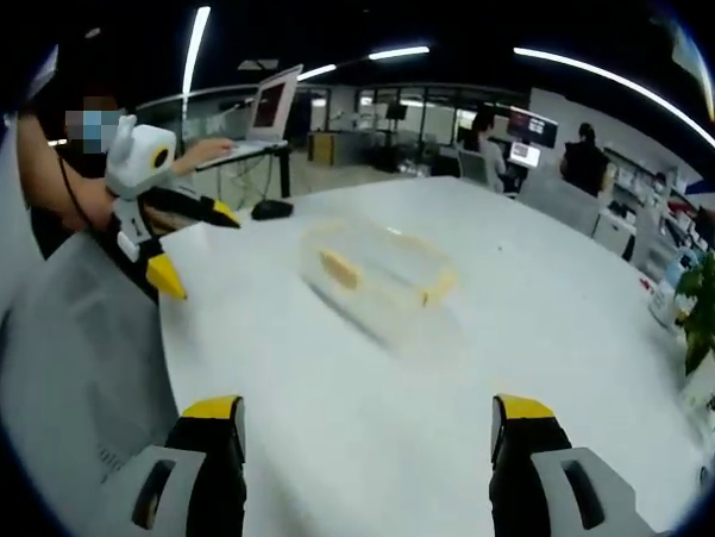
Give the depth of the container @ column 381, row 275 relative to the camera. [inches]

About 14.3in

Depth of the black mouse @ column 273, row 208 from the viewer, in inches?

About 20.9in

Is point column 294, row 341 further back in the scene than the open laptop @ column 274, row 107? True or false?

False

Relative to the camera, is point column 313, row 75 nearer than point column 518, row 239? True or false?

False

Say how much deeper point column 307, row 131 sits than point column 333, row 279. [inches]

About 193.3in

Point column 333, row 175 — depth, in inches?

About 164.0in

